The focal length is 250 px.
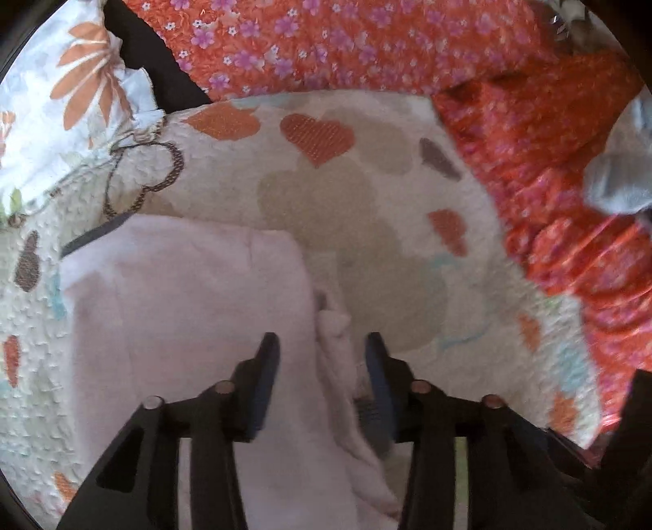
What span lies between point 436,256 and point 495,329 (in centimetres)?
10.6

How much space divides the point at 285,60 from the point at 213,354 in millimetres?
377

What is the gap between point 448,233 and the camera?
251 millimetres

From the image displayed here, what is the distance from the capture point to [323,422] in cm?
12.4

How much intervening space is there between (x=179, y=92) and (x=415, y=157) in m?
0.341

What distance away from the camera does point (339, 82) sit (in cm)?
31.8

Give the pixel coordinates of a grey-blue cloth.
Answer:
(624, 171)

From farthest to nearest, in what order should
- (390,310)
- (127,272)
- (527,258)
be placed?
(527,258) > (390,310) > (127,272)

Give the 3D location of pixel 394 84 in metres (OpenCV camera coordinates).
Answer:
(0.126, -0.333, 0.337)

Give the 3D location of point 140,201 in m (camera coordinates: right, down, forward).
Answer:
(-0.176, -0.069, 0.187)

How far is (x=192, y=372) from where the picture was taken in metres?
0.121

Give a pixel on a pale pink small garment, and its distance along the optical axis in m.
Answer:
(192, 326), 0.134 m

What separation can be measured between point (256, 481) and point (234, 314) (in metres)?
0.103

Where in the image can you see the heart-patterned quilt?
[367, 228]

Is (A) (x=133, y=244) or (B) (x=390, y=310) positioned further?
(B) (x=390, y=310)

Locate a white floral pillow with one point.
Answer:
(61, 102)

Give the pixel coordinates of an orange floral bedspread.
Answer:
(367, 45)

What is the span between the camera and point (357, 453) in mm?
127

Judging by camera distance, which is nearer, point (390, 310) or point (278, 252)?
point (278, 252)

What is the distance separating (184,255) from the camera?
0.155 metres

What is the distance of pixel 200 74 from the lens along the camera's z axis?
240mm

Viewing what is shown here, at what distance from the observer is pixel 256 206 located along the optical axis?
20.9 cm
